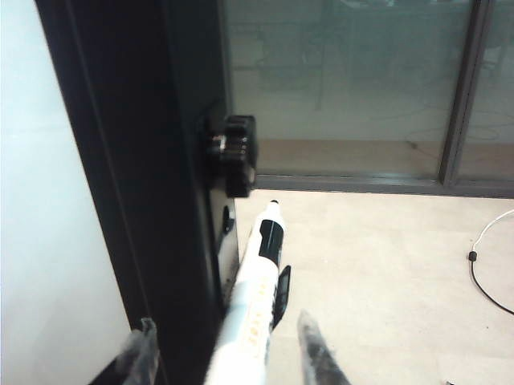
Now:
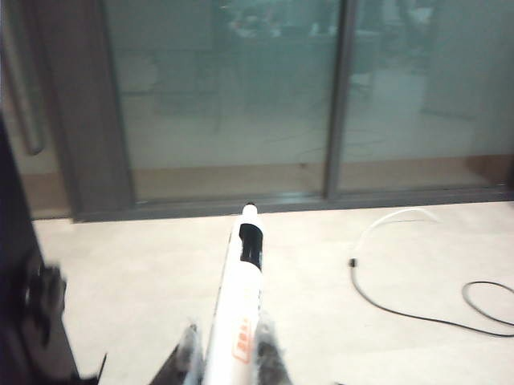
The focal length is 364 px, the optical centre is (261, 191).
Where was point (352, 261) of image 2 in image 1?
[471, 254]
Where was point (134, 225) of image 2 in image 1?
hidden
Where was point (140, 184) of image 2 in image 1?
hidden
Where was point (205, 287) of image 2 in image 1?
[302, 260]
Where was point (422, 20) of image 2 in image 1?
out of view
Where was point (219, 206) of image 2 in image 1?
[320, 182]
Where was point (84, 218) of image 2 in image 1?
hidden
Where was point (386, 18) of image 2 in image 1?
out of view
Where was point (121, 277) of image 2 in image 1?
hidden
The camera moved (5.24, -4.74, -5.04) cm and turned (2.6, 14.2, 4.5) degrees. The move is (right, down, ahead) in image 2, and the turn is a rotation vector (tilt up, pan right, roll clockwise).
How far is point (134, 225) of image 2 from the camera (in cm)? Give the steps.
In image 1: hidden, so can't triangulate
Estimated depth ≈ 178.9 cm
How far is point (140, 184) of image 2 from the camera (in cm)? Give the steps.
In image 1: hidden, so can't triangulate
Estimated depth ≈ 181.1 cm
